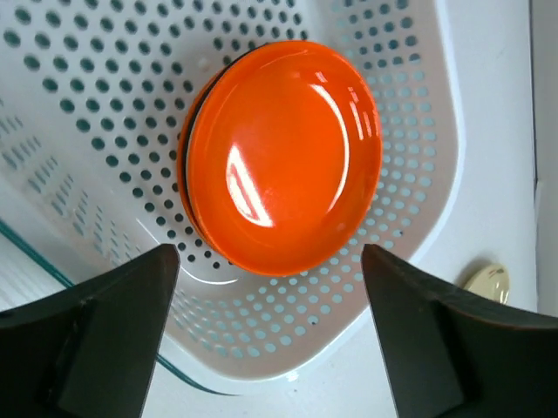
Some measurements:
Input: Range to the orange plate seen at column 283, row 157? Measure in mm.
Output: 229
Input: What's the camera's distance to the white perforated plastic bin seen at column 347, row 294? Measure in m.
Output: 0.240
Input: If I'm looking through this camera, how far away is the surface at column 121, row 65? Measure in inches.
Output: 7.5
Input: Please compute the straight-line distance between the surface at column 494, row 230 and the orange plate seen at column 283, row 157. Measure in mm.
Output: 413
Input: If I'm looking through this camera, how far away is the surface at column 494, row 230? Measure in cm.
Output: 49.4
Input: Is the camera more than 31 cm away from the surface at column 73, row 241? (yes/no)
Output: No.
